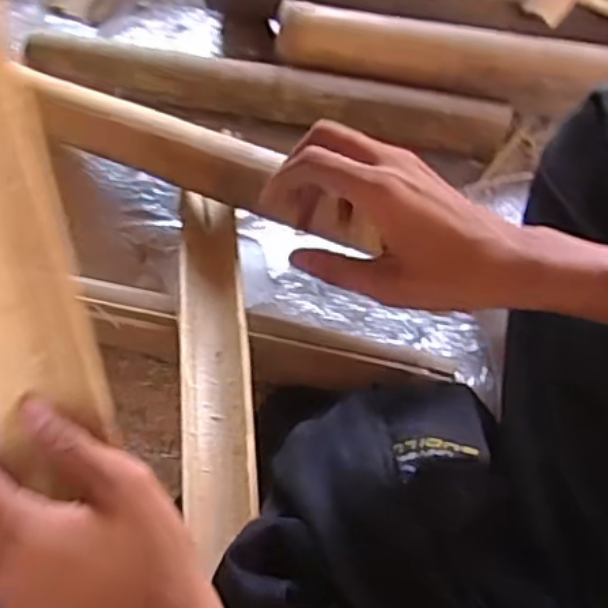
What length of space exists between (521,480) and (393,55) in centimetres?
48.0

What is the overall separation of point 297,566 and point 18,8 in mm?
787

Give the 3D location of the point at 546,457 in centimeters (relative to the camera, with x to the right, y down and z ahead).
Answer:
(14.5, 9.2, 47.1)

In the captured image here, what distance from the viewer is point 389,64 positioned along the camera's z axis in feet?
2.59

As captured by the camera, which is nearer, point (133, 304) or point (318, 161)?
point (318, 161)

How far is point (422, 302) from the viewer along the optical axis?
47.2 centimetres

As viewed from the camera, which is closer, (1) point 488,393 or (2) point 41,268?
(2) point 41,268

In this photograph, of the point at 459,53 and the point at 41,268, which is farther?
the point at 459,53

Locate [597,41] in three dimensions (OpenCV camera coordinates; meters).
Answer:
(0.278, -0.248, 0.758)

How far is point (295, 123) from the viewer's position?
2.657 feet

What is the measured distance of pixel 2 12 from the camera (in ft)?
3.06

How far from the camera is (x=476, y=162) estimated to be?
2.594ft

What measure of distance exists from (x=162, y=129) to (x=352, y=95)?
0.20 metres

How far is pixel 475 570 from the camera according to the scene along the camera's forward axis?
444mm

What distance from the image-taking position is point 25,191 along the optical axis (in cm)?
37.8

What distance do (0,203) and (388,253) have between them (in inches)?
8.51

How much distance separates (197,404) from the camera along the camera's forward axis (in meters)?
0.58

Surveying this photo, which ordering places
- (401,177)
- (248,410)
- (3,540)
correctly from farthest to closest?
(248,410) → (401,177) → (3,540)

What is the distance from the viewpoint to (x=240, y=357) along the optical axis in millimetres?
616

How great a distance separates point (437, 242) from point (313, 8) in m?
0.45

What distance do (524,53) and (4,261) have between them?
0.57 metres

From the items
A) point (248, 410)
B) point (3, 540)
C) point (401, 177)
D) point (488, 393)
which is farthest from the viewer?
point (488, 393)

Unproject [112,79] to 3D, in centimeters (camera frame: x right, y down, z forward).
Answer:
(-20.2, -23.6, 82.5)
